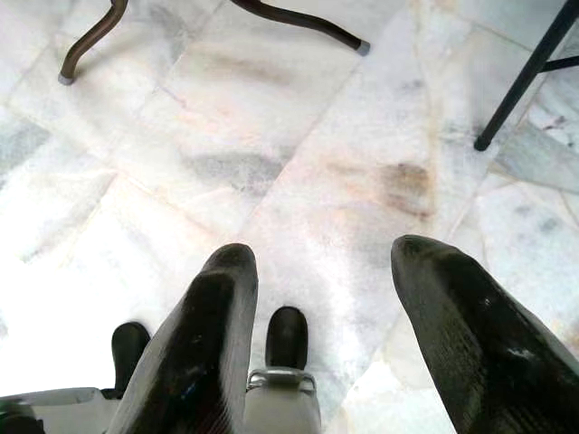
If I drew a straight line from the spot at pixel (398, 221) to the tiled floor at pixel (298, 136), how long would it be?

25.0 cm.

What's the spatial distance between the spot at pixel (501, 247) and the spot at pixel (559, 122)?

27.1 cm.

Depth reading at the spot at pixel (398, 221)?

67.9 cm.

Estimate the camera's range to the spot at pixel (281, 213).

69.4 cm.

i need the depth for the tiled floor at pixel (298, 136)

71.9 cm.

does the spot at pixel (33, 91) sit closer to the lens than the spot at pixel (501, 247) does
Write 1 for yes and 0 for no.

0

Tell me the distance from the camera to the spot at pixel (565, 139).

68.9 cm.

